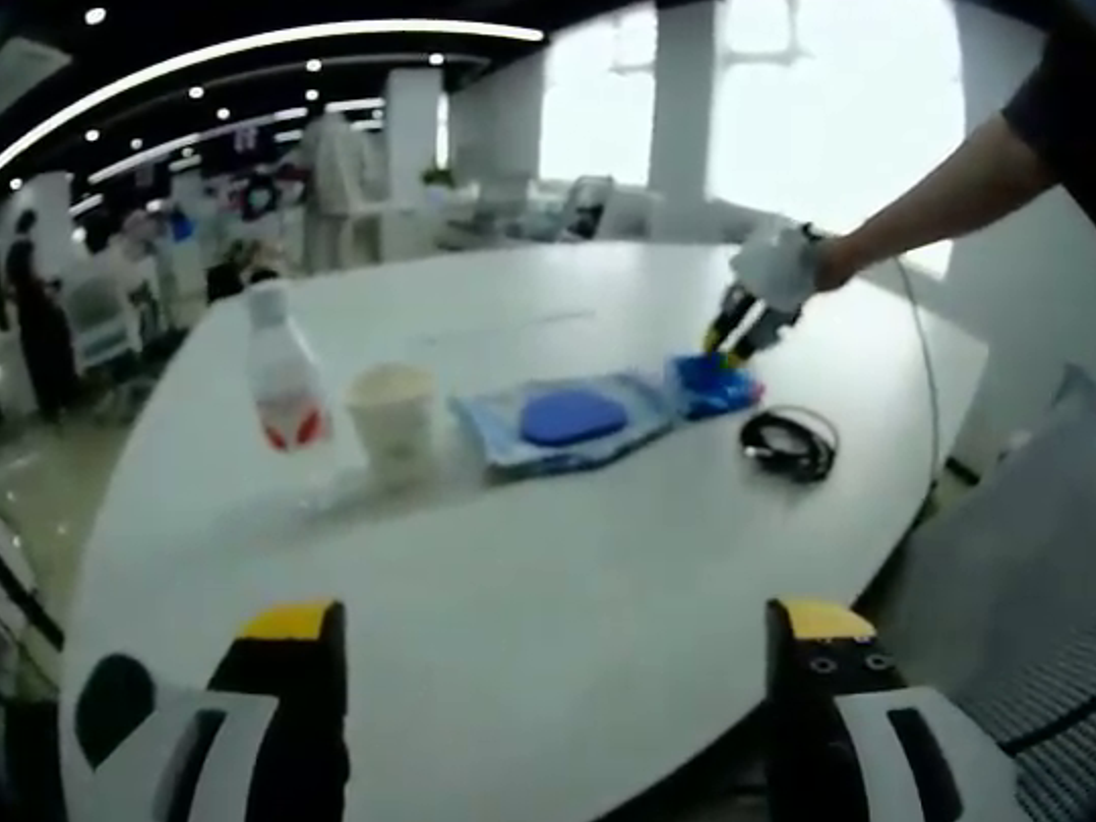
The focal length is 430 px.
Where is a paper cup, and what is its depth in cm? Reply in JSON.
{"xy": [391, 397], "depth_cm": 30.3}
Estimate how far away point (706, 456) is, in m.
0.39
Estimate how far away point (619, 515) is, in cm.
31.8
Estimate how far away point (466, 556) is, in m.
0.28
